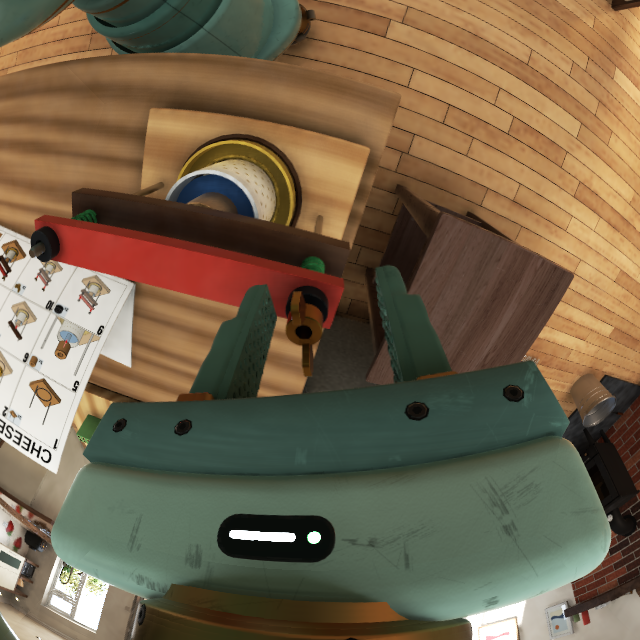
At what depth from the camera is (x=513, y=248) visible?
57.3 cm

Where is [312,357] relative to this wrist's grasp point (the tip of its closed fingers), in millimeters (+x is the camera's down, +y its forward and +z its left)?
(33, 19, 6)

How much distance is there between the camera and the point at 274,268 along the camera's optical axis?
17.6 centimetres

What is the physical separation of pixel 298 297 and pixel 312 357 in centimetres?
4.0

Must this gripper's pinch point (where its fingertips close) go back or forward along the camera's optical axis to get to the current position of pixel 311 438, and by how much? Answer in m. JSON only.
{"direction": "back", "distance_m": 0.095}

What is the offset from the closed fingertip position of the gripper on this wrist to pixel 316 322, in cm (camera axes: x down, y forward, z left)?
(1.4, 0.6, 0.4)

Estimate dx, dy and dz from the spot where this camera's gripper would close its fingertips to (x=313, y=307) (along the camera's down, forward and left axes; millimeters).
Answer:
(6, 13, 5)

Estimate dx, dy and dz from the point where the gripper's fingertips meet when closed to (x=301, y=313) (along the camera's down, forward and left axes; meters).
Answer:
(0.010, -0.006, 0.010)

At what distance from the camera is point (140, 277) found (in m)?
0.179

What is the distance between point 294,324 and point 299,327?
0.026 metres

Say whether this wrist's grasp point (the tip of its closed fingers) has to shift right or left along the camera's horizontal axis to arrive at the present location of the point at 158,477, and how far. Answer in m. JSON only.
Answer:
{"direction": "left", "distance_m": 0.034}

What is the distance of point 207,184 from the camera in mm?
247

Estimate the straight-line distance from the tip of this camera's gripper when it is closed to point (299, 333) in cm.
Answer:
2.8

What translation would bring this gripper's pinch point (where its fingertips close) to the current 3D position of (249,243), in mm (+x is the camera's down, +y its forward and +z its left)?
(-42, 68, 52)

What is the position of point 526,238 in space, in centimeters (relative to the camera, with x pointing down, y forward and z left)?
(-34.3, 112.0, -87.0)

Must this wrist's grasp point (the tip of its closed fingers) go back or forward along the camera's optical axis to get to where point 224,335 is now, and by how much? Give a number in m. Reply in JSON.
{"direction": "back", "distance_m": 0.035}

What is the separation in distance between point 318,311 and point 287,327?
0.019 m

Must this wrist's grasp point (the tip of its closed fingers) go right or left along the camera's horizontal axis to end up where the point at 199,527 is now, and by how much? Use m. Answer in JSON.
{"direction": "left", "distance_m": 0.022}

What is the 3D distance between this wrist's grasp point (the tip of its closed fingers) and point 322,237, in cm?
8.7

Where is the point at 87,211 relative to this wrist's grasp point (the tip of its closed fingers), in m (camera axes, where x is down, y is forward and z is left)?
(-0.074, 0.046, 0.188)
